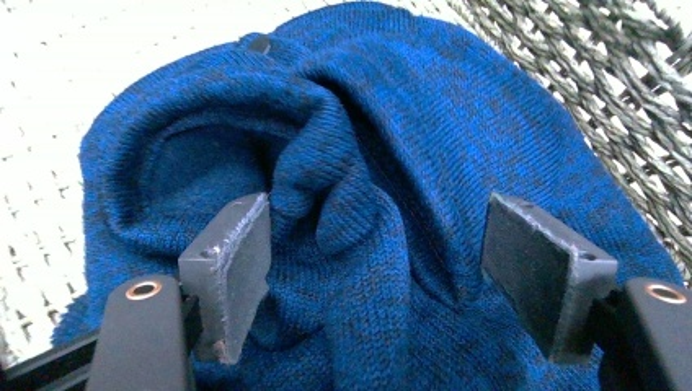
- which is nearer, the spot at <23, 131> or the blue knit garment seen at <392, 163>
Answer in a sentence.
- In this photo, of the spot at <23, 131> and the blue knit garment seen at <392, 163>, the one closer to the camera is the blue knit garment seen at <392, 163>.
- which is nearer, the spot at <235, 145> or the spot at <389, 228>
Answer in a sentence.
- In this photo, of the spot at <235, 145> and the spot at <389, 228>, the one closer to the camera is the spot at <389, 228>.
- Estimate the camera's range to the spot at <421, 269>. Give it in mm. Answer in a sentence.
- Relative to the camera, the spot at <421, 269> sits at a depth of 120 mm.
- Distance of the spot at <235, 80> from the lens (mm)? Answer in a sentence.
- From the look of it, the spot at <235, 80> is 108 mm from the camera.
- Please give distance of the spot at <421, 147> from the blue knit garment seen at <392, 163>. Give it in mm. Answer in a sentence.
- The actual distance between the spot at <421, 147> and the blue knit garment seen at <392, 163> is close to 11 mm.
